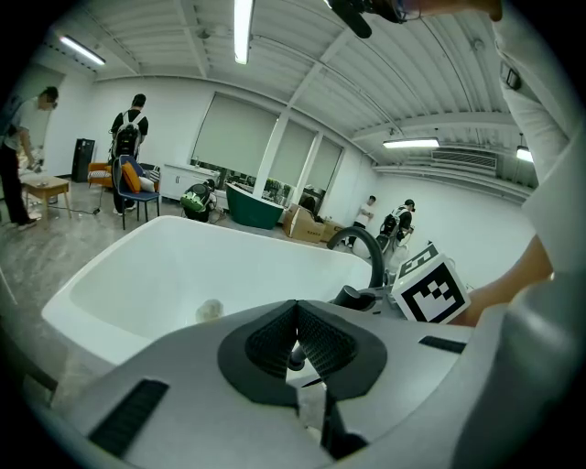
What distance separates pixel x=376, y=194 from the camera, in m? Roughly is fine. Number only. 3.8
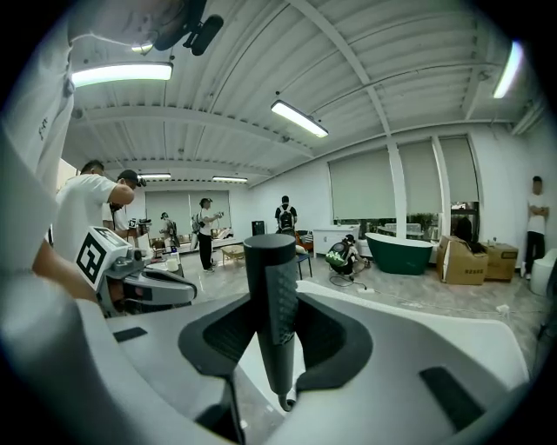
What distance separates pixel x=278, y=198 from the camera, in m? Roughly is fine. Number only. 4.7
